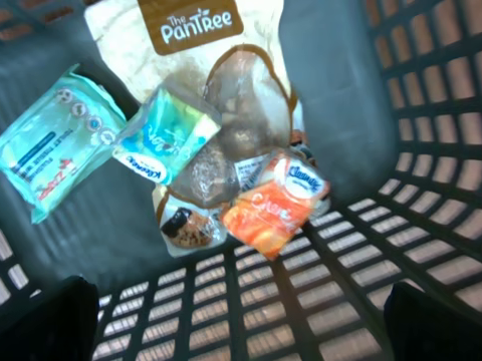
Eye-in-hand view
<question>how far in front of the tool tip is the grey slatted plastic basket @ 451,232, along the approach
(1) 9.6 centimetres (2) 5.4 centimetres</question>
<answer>(1)</answer>
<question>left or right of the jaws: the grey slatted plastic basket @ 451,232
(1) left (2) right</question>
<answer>(2)</answer>
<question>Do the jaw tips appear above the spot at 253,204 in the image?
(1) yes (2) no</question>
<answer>(2)</answer>
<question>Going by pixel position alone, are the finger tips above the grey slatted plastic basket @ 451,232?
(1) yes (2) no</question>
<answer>(2)</answer>
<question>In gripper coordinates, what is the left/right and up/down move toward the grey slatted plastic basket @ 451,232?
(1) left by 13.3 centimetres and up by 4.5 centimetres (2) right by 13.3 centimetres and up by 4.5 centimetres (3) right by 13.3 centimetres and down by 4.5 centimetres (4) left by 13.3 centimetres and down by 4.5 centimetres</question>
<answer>(3)</answer>
